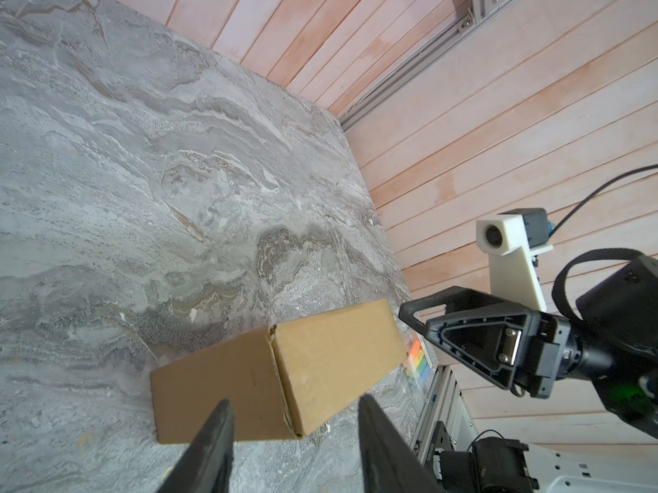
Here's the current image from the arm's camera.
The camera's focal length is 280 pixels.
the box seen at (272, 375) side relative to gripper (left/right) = left
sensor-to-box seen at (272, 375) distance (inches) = 5
